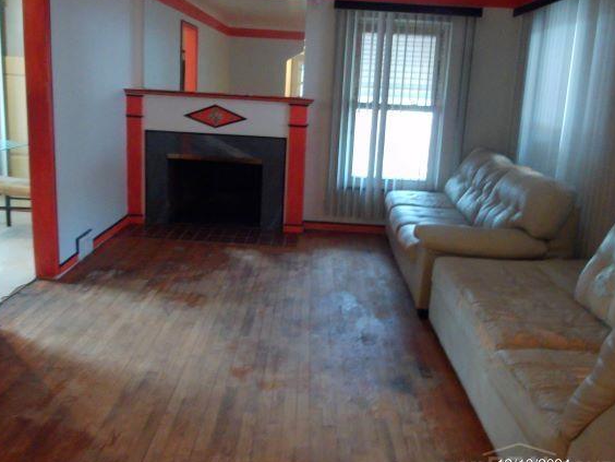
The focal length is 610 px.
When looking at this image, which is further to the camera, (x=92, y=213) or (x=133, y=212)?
(x=133, y=212)

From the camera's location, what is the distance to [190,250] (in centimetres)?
471

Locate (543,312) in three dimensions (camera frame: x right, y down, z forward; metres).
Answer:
(0.99, 0.34, 2.56)

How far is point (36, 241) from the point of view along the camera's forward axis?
3.85 metres

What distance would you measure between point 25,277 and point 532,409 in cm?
321

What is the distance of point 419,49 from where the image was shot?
518cm

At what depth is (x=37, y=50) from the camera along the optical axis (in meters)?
3.54

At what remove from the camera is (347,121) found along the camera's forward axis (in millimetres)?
5323

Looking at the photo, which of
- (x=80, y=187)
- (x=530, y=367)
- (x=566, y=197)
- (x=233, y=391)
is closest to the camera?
(x=530, y=367)

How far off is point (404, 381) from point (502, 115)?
334cm

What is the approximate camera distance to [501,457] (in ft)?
7.14

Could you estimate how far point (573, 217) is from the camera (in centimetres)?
355

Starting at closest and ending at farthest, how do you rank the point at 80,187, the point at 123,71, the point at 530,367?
the point at 530,367 < the point at 80,187 < the point at 123,71

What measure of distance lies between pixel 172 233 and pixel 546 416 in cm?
387

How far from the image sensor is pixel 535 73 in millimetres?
4707

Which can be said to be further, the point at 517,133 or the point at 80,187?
the point at 517,133

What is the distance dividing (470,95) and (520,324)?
336 cm

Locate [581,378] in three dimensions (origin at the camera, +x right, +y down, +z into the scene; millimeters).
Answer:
(901, 484, 2008)

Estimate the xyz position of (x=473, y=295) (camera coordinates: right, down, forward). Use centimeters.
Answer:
(75, 29, 273)

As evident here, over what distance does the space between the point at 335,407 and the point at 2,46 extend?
4865mm

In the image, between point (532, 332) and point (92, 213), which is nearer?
point (532, 332)

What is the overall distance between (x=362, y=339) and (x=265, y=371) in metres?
0.64

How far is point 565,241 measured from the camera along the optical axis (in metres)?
3.56
